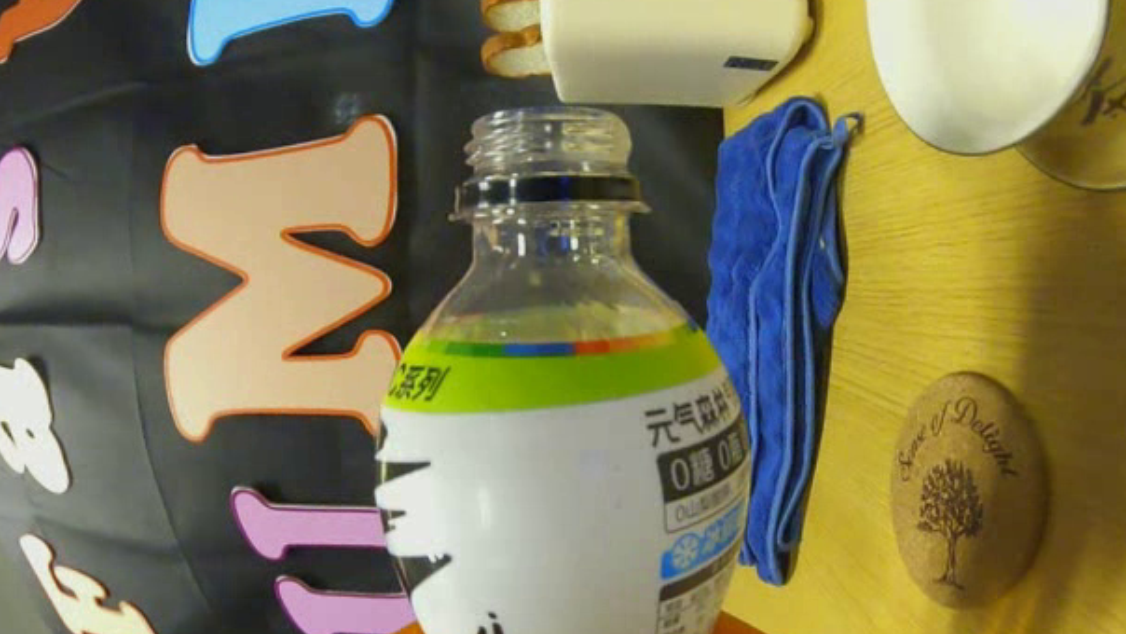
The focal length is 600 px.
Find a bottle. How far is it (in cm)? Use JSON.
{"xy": [562, 513], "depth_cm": 7.2}
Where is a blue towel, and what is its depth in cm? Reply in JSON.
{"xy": [776, 327], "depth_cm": 30.3}
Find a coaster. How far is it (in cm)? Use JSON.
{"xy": [968, 487], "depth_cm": 16.6}
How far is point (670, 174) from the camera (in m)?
0.56
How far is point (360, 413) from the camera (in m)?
0.61
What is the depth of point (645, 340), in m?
0.08
